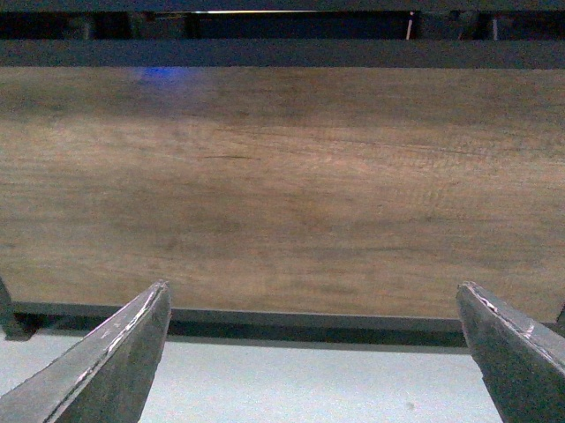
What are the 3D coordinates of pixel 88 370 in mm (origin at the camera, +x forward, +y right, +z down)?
(66, -37, 29)

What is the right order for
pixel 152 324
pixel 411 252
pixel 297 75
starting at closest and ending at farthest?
pixel 152 324 → pixel 297 75 → pixel 411 252

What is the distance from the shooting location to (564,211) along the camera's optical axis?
1.554 ft

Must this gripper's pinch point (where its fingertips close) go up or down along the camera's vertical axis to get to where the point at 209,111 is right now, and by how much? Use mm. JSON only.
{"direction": "up", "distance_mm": 152}

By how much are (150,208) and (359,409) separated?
18.37 inches

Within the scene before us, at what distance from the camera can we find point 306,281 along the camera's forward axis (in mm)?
571

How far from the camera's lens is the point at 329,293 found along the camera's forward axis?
58.5 cm

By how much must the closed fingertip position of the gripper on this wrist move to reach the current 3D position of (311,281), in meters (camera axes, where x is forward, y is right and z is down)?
(0.470, 0.038, 0.084)

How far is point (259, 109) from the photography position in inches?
16.92

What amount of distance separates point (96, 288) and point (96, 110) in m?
0.313

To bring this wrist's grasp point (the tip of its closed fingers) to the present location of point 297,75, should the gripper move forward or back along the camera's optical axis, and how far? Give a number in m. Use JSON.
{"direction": "forward", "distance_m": 0.305}

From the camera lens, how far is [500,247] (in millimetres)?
518

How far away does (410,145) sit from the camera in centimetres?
44.3

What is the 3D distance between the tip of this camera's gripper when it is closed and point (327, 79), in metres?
0.358

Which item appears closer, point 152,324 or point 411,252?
point 152,324

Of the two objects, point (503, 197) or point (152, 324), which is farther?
point (503, 197)

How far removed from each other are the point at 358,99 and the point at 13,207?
51.9 centimetres

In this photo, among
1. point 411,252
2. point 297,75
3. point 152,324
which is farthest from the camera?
point 411,252

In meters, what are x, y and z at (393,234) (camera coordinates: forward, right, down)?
(0.514, 0.162, 0.028)

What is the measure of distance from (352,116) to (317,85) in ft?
0.188

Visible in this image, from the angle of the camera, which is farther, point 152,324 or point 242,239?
point 242,239

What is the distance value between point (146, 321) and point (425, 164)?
1.442 ft

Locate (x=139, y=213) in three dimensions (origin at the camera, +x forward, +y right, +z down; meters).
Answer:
(0.516, -0.210, -0.003)

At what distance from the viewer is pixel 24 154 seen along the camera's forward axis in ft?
1.564

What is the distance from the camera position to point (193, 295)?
598mm

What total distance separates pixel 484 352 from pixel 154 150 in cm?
45.3

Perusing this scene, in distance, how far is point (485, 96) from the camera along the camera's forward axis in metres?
0.409
